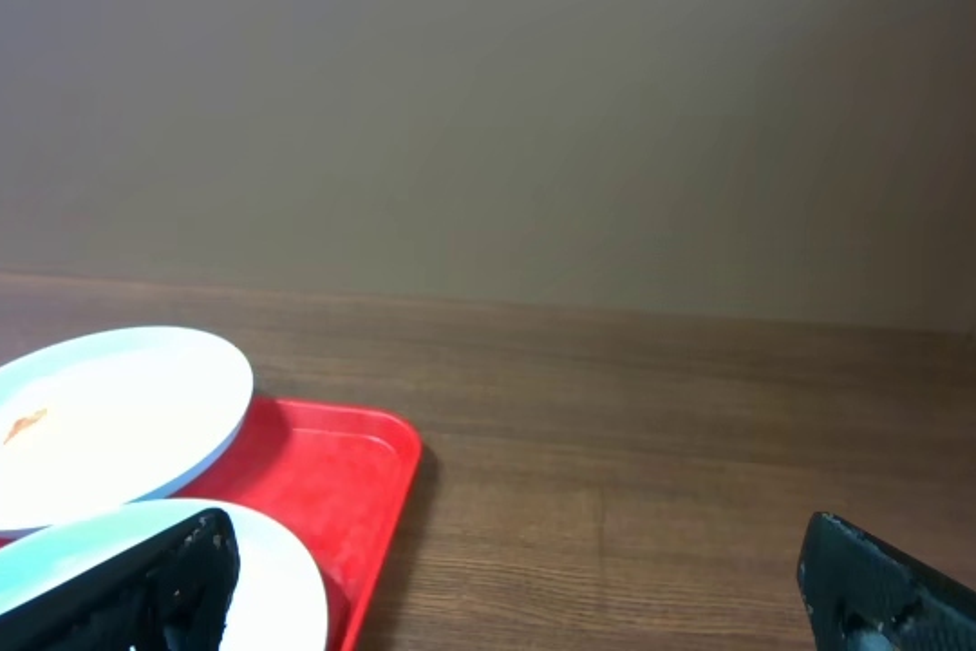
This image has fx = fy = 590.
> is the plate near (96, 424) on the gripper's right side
No
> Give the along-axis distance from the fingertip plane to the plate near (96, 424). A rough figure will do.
25 centimetres
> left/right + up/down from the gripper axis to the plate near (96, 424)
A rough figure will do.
Left by 28 centimetres / down by 15 centimetres
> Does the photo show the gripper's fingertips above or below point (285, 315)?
Below
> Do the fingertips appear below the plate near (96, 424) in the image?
Yes
